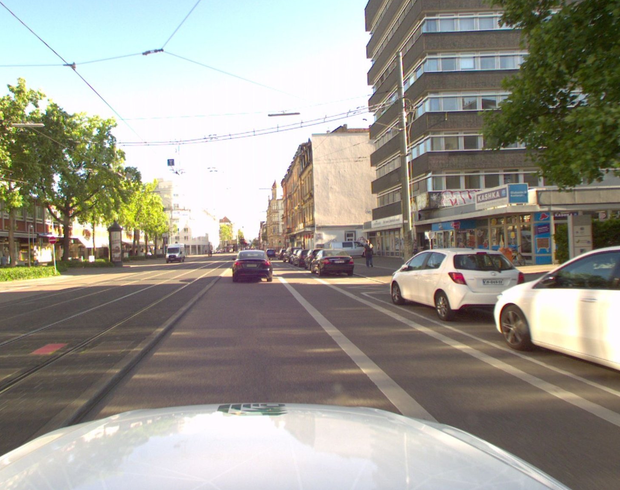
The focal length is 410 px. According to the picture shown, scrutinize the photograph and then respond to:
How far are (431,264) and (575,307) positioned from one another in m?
4.54

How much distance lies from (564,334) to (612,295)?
2.89 ft

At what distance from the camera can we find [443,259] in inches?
372

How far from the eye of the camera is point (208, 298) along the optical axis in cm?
1210

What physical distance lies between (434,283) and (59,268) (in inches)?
1345

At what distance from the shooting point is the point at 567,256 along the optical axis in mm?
5964

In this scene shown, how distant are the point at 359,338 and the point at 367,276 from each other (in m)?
14.6

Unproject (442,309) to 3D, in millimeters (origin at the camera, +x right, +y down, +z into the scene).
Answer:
(2670, 1341, 9228)

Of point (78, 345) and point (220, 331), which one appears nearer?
point (78, 345)

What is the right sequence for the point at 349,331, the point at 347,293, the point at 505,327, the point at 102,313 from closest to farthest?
the point at 505,327, the point at 349,331, the point at 102,313, the point at 347,293

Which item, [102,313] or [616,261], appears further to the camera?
[102,313]

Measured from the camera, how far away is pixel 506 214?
989 inches

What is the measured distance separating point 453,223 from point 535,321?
22.9 metres

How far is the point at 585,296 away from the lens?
17.8 ft

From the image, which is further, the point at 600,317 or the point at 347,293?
the point at 347,293

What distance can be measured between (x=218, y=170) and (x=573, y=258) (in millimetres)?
17670

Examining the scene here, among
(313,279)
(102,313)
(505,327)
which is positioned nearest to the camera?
(505,327)

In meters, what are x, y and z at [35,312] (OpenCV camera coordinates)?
(-6.24, 1.52, 8.51)

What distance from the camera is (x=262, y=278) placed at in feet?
65.2

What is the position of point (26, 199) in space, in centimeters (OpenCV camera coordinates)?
(-2297, -368, 3024)

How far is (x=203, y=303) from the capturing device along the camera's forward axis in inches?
424

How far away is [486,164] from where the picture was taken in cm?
3379

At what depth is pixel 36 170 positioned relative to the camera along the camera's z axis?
31143mm
